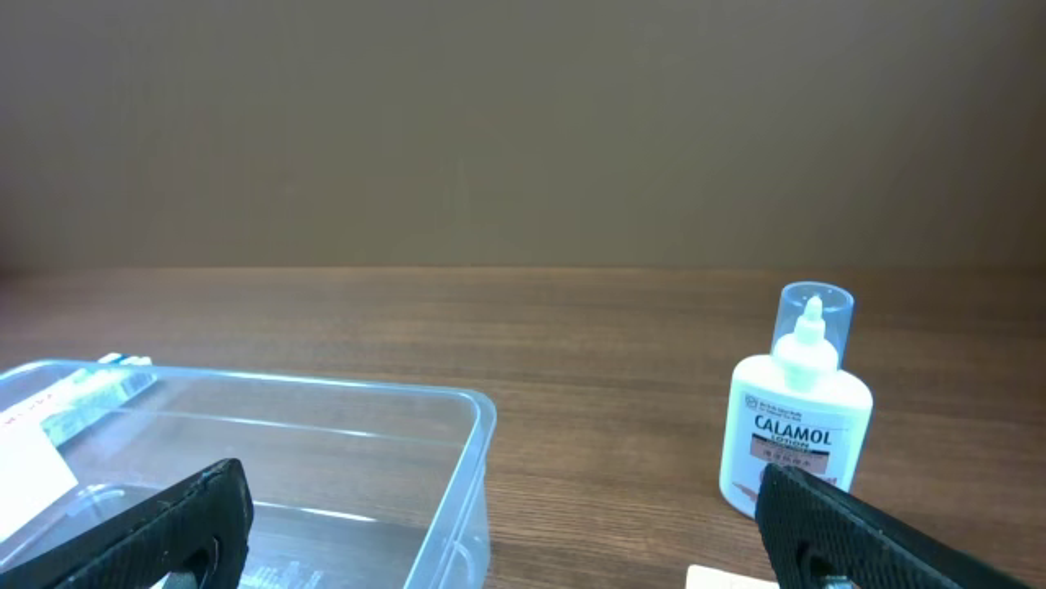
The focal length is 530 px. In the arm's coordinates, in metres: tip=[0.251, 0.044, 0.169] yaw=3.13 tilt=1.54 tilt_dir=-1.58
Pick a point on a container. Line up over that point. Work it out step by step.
Container: pixel (362, 452)
Where the gripper would land: below the image
Error right in the image ≈ -0.102 m
Error up in the image ≈ 0.160 m
Image right, in the arm's axes = (cos(yaw), sin(yaw)) = (cos(3.13), sin(3.13)) = (-1.000, 0.012)
Image up, in the arm's axes = (-sin(yaw), cos(yaw)) = (-0.012, -1.000)
Move = error right · image right + error up · image up = -0.102 · (-1.000, 0.012) + 0.160 · (-0.012, -1.000) = (0.100, -0.161) m
New position = tip + move = (0.251, 0.044) + (0.100, -0.161) = (0.351, -0.117) m
Length of the move = √(0.100² + (-0.161)²) = 0.190 m
Lined up already (within 0.02 m)? 0.190 ≥ 0.02, so no
